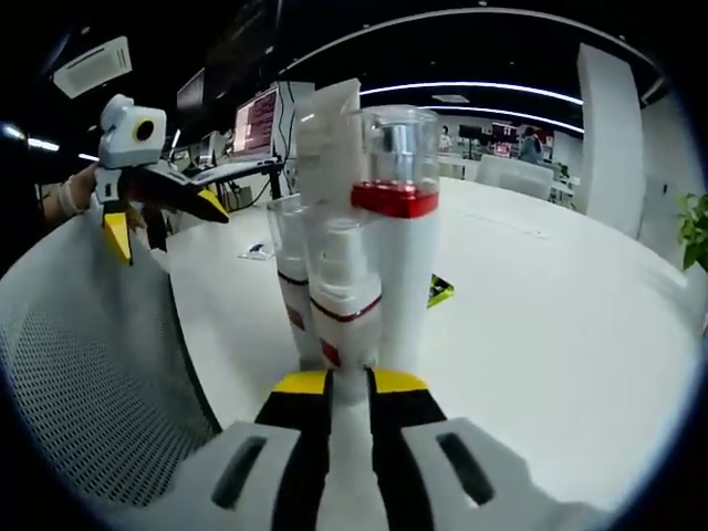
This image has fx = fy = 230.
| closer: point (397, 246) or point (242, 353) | Point (397, 246). |
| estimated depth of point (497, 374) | 14.0 cm. |
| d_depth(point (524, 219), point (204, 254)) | 10.3 cm. |
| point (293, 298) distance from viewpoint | 13.0 cm. |
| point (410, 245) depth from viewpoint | 9.9 cm. |
